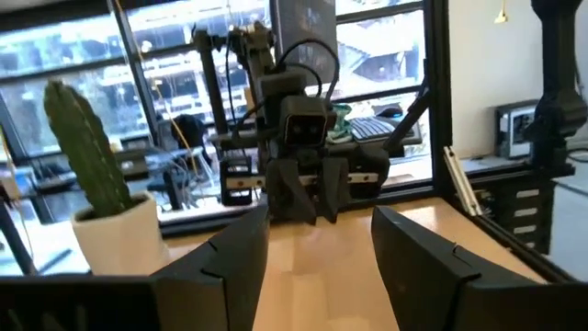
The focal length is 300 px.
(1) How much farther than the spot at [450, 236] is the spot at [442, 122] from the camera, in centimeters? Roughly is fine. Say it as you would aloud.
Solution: ten centimetres
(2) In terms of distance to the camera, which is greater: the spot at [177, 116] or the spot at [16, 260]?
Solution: the spot at [177, 116]
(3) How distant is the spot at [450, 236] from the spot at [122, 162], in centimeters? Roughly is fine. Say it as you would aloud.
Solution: one hundred eighty-nine centimetres
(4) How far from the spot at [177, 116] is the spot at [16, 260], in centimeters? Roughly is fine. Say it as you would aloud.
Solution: one hundred eighty-four centimetres
